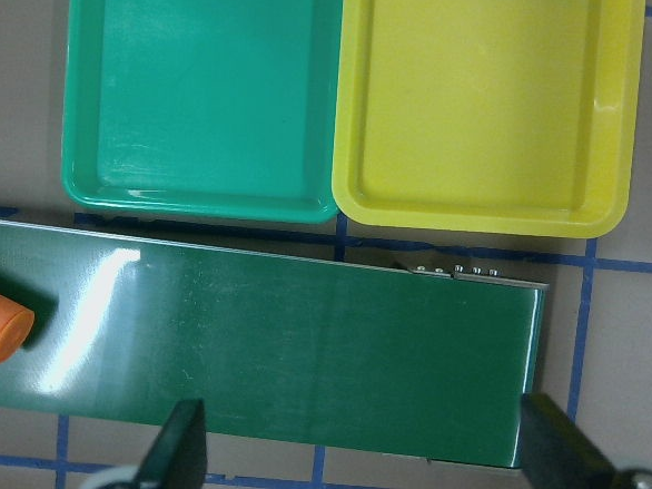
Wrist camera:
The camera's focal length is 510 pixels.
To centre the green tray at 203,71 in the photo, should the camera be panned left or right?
left

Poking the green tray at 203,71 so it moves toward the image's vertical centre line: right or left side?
left

